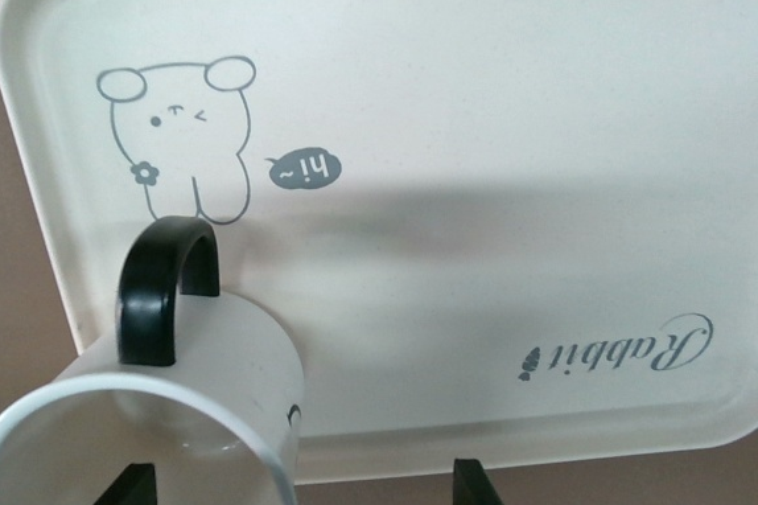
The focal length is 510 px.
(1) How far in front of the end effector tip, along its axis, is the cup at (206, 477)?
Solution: 4.8 centimetres ahead.
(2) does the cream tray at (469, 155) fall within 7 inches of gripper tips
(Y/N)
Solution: Y
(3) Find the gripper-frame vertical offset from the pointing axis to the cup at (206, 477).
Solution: Move the gripper 2.5 centimetres down.
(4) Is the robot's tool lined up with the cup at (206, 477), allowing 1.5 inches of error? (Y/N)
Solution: N
